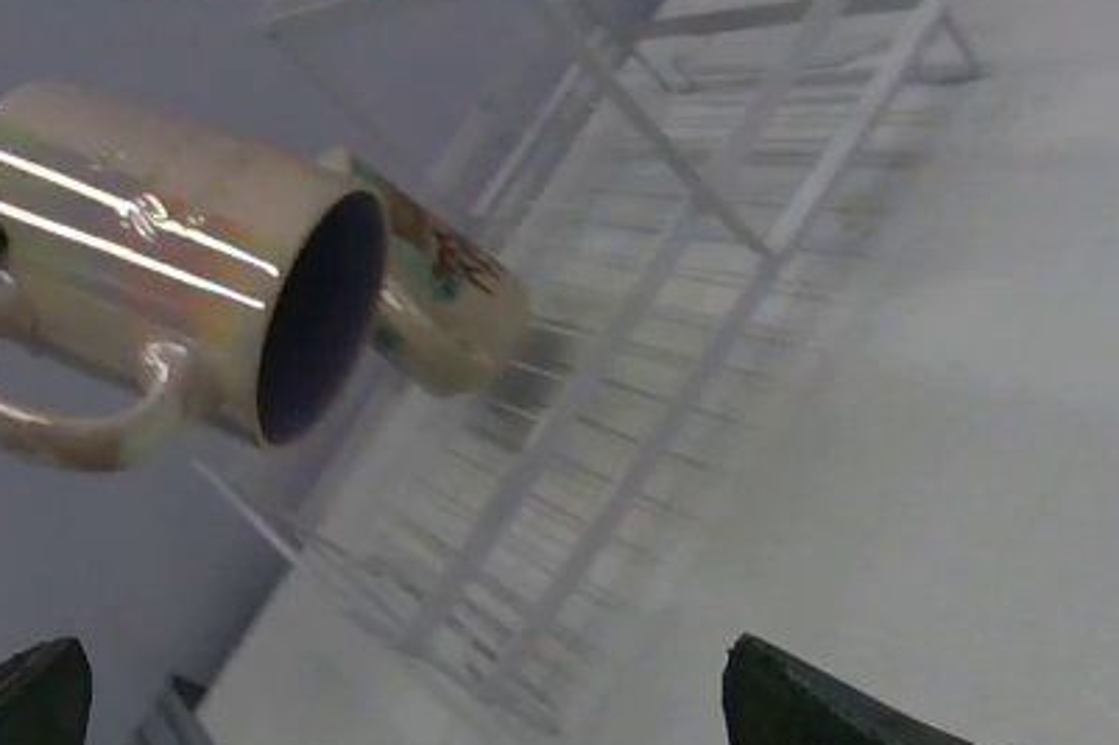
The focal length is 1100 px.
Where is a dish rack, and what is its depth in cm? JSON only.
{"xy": [489, 523], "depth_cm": 47.3}
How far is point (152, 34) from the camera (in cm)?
70.2
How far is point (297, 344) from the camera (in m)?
0.339
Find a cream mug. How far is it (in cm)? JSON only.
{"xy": [193, 263], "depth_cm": 29.1}
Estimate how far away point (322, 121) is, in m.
0.767
